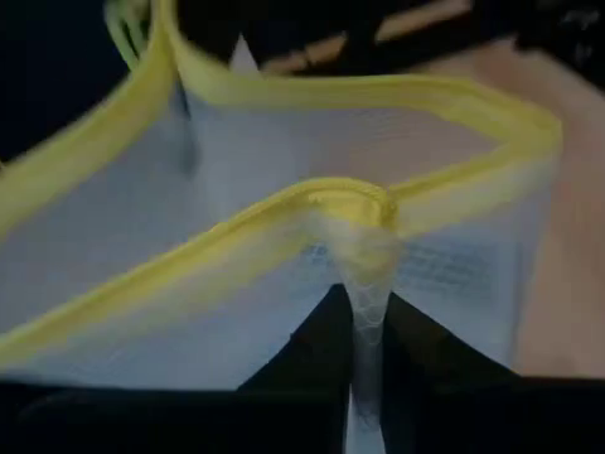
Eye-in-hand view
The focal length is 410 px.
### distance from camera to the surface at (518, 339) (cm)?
25.5 cm

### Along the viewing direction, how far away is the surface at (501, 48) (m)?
0.493 m

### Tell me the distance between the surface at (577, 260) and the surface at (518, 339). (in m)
0.077 m

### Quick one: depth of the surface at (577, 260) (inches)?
10.9 in

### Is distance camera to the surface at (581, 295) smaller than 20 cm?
no

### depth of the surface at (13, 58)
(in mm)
1124 mm

